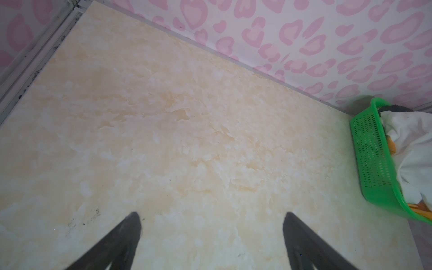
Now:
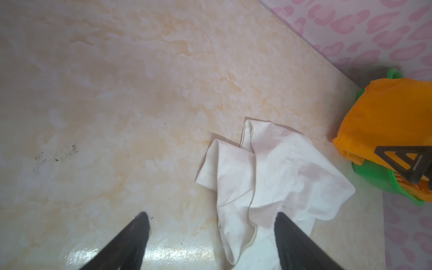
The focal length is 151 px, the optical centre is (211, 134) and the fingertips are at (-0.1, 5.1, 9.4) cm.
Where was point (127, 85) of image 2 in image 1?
[139, 152]
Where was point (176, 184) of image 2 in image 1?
[182, 235]
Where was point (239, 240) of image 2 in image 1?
out of view
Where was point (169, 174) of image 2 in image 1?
[175, 226]
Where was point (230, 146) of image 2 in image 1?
[229, 192]
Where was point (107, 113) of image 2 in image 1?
[124, 178]
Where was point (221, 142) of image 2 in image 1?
[220, 189]
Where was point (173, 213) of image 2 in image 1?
[181, 265]
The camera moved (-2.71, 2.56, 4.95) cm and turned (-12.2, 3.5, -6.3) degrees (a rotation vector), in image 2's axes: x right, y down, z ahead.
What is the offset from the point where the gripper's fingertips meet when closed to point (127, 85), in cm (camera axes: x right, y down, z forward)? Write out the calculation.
Match in image 1: (139, 152)
Lens distortion: small, but non-square pixels can throw off triangulation
Estimated depth ≈ 23.2 cm
Right of the camera ≈ -12.9 cm
Down from the camera ≈ -7.1 cm
Offset = (right, down, depth) - fingertips = (-12.9, -7.1, 23.2) - (-0.1, 5.1, 9.4) = (-12.8, -12.2, 13.8) cm
Is that point where the fingertips would close? no
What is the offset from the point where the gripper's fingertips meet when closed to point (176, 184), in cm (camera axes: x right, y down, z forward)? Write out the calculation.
Match in image 1: (182, 235)
Lens distortion: small
With the camera's turn undone = (182, 235) rotated by (12.2, -3.5, 6.3) degrees = (168, 191)
Disparity in x = 168 - 176 = -8 px, too small to triangulate
Estimated depth ≈ 24.7 cm
Right of the camera ≈ -5.6 cm
Down from the camera ≈ 7.5 cm
Offset = (right, down, depth) - fingertips = (-5.6, 7.5, 24.7) - (-0.1, 5.1, 9.4) = (-5.5, 2.4, 15.3) cm
Is that point where the fingertips would close? no
